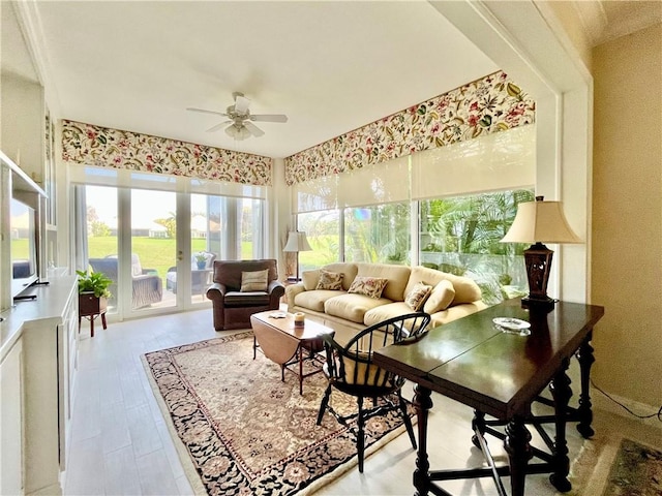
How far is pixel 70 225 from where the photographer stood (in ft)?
13.7

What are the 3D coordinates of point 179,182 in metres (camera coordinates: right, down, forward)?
(-2.46, -1.07, 5.00)

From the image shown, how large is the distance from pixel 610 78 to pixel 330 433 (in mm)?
3098

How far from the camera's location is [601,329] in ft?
7.42

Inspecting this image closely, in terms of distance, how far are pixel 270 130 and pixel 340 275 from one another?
7.52 ft

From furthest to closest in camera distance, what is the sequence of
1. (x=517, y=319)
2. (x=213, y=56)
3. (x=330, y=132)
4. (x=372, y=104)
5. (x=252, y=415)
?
(x=330, y=132)
(x=372, y=104)
(x=213, y=56)
(x=252, y=415)
(x=517, y=319)

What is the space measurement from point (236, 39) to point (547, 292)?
10.1ft

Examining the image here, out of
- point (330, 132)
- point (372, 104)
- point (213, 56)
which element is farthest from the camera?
point (330, 132)

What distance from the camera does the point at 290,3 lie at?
203cm

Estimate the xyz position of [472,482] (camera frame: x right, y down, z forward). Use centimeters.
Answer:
(73, 122, 160)

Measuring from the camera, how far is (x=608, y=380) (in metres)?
2.23

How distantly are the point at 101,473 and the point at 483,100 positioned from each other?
13.2 feet

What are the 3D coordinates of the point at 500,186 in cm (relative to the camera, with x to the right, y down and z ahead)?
(166, -60, 301)

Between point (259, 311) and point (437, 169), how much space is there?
114 inches

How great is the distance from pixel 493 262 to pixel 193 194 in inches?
180

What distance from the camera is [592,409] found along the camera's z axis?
7.41 feet

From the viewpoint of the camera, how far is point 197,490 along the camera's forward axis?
5.02ft

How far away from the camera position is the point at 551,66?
189cm

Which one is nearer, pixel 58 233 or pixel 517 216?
pixel 517 216

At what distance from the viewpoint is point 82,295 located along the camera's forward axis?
3697 mm

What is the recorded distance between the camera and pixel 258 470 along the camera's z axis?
1649 millimetres

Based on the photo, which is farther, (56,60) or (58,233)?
(58,233)

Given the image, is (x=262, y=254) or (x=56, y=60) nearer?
(x=56, y=60)
